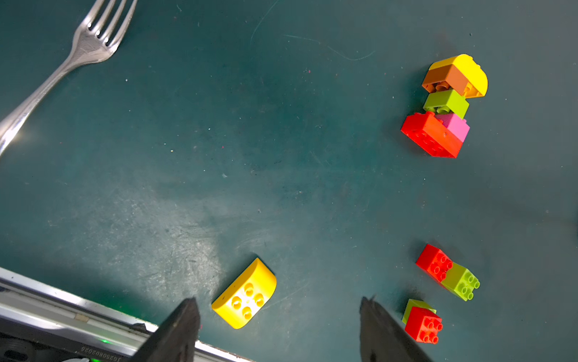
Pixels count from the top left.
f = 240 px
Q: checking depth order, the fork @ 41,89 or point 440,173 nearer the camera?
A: fork @ 41,89
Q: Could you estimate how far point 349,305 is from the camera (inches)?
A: 11.8
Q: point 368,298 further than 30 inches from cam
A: no
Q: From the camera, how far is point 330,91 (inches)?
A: 10.0
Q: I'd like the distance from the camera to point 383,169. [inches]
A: 11.4
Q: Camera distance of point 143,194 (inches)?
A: 8.2
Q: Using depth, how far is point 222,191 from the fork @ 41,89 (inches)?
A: 6.0
